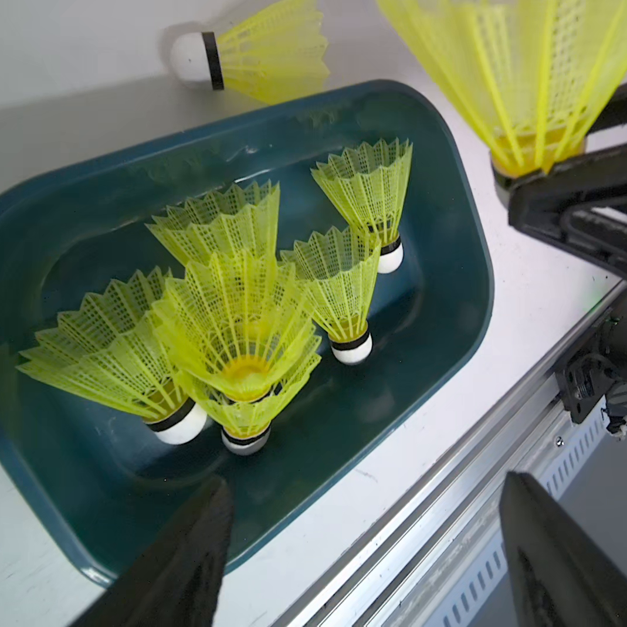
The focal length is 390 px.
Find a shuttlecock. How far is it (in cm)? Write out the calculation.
Pixel: (260, 58)
Opposite edges: (196, 83), (323, 36)
Apparent size = sqrt((323 - 196)^2 + (83 - 36)^2) = 135 px
Actual size ≈ 7.2 cm
Distance from the camera = focal length * actual size / apparent size = 390 * 7.2 / 135 = 20.8 cm
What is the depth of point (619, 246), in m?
0.11
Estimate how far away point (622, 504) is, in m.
0.47
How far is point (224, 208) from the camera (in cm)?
18.0
